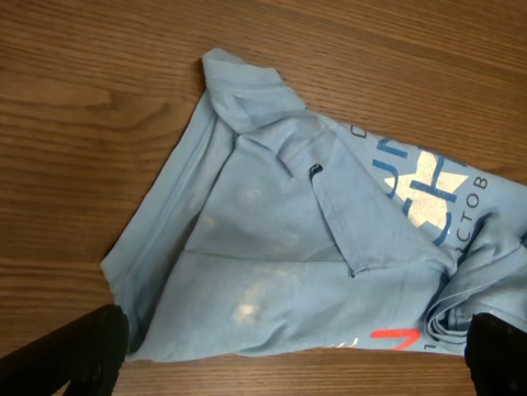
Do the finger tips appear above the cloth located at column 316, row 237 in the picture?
No.
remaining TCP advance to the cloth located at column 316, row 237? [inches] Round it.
7 in.
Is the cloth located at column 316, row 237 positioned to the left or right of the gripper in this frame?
Right.
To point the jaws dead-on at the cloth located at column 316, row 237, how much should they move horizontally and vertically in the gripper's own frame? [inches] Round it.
1 in to the right; 3 in down.
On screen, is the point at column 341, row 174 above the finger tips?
Yes.
